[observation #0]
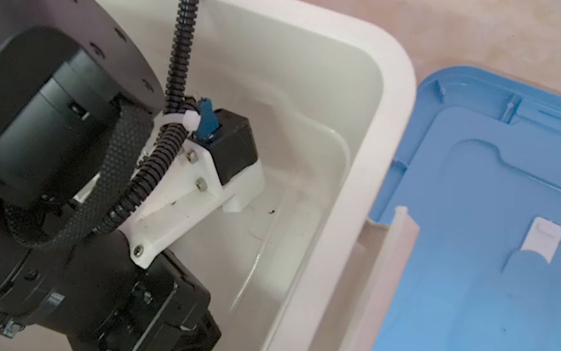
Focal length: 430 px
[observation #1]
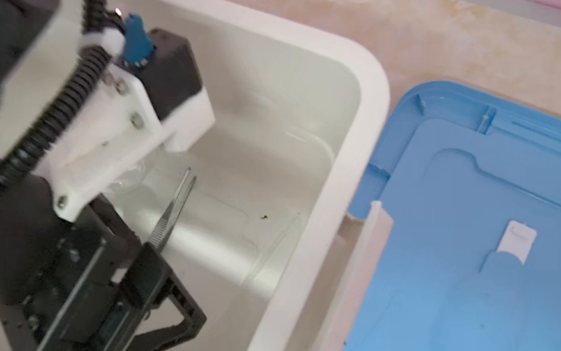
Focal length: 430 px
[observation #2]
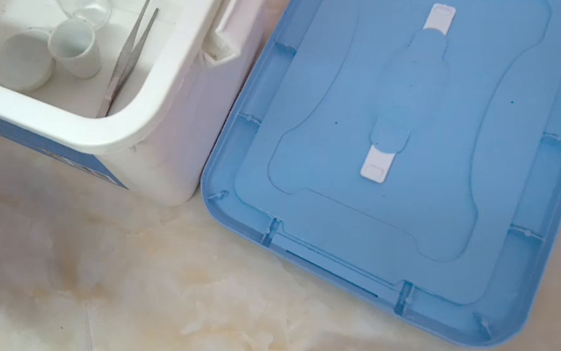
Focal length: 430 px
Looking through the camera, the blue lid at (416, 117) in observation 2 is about 37.5 cm away.
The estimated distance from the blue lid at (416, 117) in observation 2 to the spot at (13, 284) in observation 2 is 36.1 cm.
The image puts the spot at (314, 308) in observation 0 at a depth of 16.2 cm.
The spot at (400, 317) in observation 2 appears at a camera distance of 31.4 cm.
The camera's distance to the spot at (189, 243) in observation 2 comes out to 34.3 cm.
